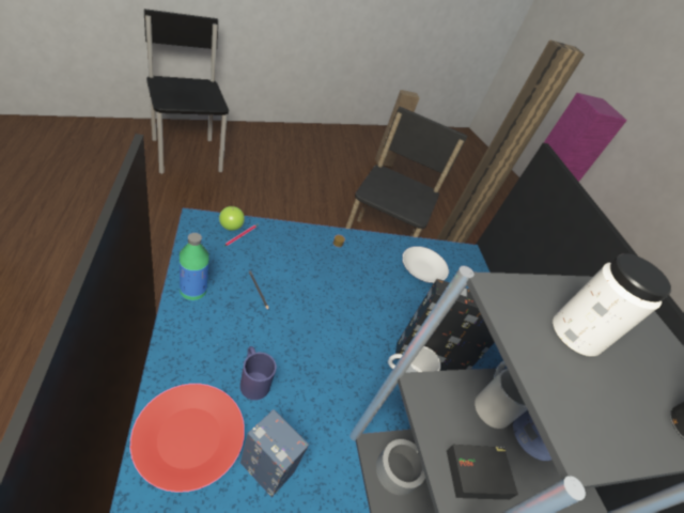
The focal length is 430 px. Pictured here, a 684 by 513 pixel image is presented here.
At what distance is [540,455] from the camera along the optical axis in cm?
71.1

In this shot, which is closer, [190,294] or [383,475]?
[383,475]

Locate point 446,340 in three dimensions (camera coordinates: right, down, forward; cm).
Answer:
(25.7, 20.7, 105.8)

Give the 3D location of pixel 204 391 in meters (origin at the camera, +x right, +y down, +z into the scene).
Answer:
(-0.299, 0.294, 0.932)

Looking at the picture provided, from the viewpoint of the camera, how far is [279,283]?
4.010ft

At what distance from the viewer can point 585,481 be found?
413 millimetres

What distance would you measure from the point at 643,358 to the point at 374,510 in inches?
23.07

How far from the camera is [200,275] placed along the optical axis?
105.2 centimetres

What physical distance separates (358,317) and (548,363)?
0.732m

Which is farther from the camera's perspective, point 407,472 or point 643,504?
point 407,472

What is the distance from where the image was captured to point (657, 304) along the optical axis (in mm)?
465

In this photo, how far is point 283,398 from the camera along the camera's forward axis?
988 millimetres

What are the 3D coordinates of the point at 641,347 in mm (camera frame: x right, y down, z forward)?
(398, 121, 569)

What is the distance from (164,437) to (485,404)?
62.8cm

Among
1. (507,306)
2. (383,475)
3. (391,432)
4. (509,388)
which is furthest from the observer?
(391,432)

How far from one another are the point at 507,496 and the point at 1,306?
85.56 inches

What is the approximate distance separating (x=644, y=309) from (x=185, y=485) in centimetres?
79.6

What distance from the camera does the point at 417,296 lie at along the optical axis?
132.9 cm

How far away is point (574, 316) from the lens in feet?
1.688

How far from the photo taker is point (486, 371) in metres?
0.828

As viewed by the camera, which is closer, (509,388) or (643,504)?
(643,504)

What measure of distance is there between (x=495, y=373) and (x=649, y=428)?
0.323 m

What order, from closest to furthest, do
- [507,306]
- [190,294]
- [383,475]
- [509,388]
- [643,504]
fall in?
1. [507,306]
2. [643,504]
3. [509,388]
4. [383,475]
5. [190,294]
